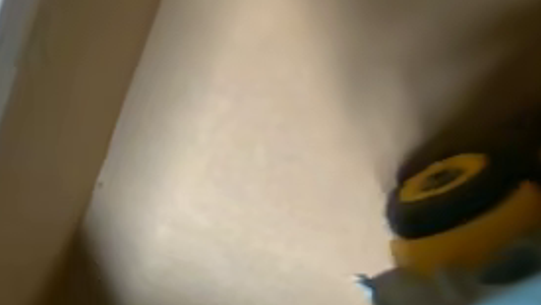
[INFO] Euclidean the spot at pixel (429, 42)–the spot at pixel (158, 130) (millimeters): 77
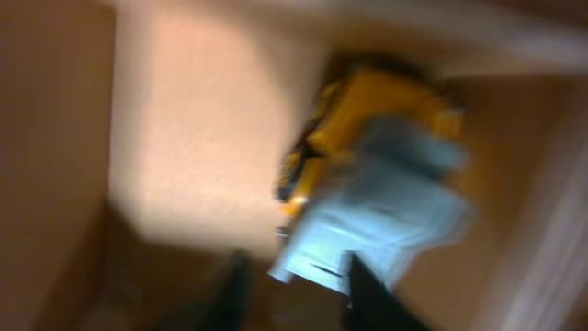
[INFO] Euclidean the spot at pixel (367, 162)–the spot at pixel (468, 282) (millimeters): 64
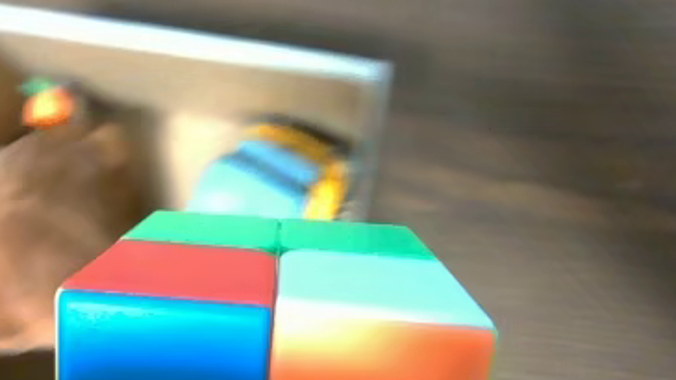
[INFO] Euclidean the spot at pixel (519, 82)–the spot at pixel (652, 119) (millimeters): 69
